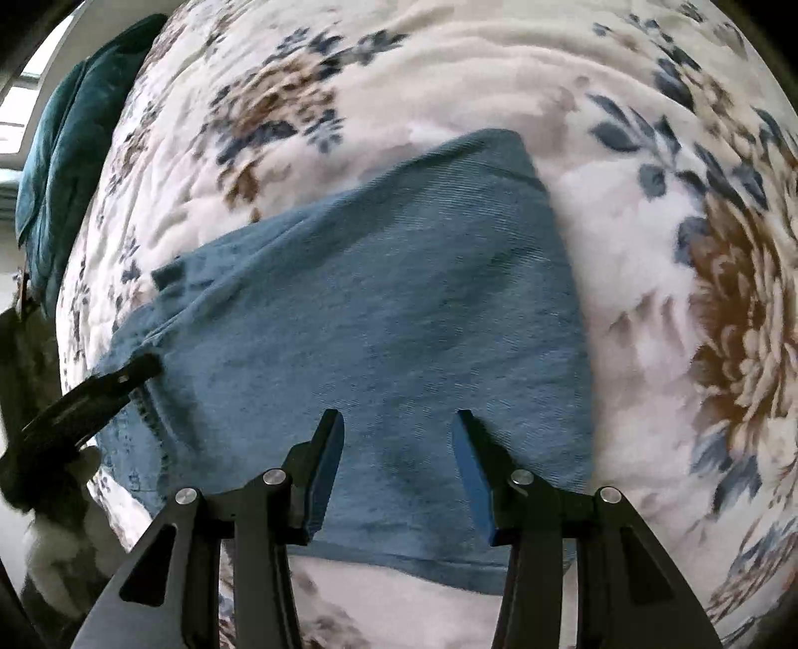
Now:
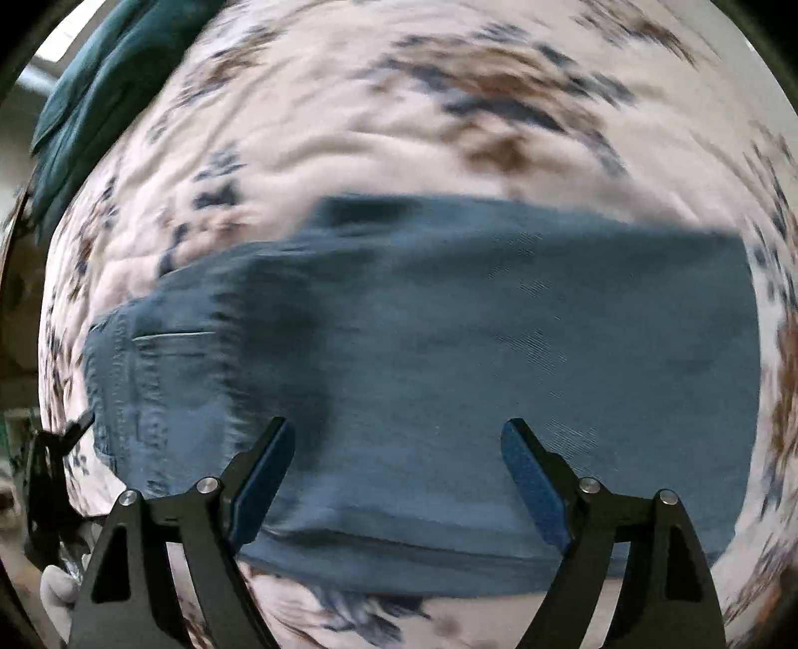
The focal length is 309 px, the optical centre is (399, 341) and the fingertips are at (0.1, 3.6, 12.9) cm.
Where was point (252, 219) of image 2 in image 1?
[143, 287]
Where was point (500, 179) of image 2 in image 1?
[247, 208]
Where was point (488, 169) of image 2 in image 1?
[239, 203]
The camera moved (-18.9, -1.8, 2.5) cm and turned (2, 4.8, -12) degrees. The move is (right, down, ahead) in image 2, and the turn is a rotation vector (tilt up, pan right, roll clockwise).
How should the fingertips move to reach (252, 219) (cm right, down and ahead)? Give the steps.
Match in image 1: (143, 287)
Lens distortion: too large to triangulate
Estimated depth ~ 23.1 cm
Right of the camera ~ -12.7 cm
Down from the camera ~ -10.5 cm
Offset = (right, down, depth) - fingertips = (-12.7, -10.5, 23.1) - (0.1, 3.6, 12.9) = (-12.8, -14.1, 10.2) cm
Would closing now pinch that exact spot? no
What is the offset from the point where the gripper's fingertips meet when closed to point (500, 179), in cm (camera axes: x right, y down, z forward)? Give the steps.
Match in image 1: (247, 208)
Lens distortion: too large to triangulate
Estimated depth ~ 17.7 cm
Right of the camera ~ 6.8 cm
Down from the camera ~ -10.7 cm
Offset = (right, down, depth) - fingertips = (6.8, -10.7, 17.7) - (0.1, 3.6, 12.9) = (6.7, -14.3, 4.8) cm
Would closing now pinch that exact spot? no
